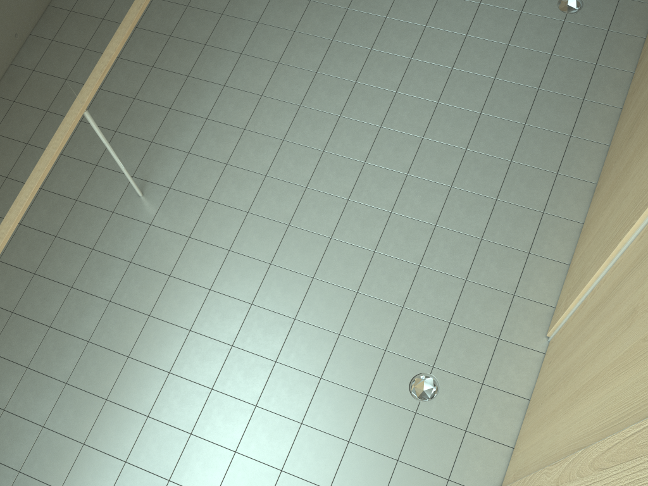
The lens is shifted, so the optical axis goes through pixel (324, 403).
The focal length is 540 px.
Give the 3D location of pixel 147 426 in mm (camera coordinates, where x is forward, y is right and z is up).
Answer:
(3512, -1151, -150)

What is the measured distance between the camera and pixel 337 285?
3642mm

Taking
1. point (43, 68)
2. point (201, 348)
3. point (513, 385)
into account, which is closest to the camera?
point (513, 385)

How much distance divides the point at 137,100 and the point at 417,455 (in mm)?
3506

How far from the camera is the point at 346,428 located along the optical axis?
3.38 meters

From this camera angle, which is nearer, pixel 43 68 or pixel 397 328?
pixel 397 328

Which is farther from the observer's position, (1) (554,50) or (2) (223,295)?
(1) (554,50)

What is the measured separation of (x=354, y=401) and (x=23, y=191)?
2.27m

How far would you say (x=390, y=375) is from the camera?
344 cm

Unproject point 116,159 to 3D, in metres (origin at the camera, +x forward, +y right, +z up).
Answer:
(3.61, -1.39, 1.64)

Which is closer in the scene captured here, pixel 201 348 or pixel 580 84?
pixel 201 348

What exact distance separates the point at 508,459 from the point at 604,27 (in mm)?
3342

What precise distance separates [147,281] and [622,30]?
3.92m

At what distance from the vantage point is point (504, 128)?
383cm

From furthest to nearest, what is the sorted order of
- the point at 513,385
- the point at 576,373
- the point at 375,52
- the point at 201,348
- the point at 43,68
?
the point at 43,68 > the point at 375,52 > the point at 201,348 > the point at 513,385 > the point at 576,373

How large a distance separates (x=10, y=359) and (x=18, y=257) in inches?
31.4

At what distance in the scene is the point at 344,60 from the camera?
4125 mm

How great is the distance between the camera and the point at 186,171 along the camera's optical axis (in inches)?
158

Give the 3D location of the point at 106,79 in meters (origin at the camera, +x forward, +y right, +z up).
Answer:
(4.31, -1.74, 2.60)

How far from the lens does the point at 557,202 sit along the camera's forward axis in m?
3.64

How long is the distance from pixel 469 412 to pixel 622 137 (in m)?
1.95

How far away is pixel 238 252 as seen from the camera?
3783 mm

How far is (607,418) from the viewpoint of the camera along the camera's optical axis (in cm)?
177
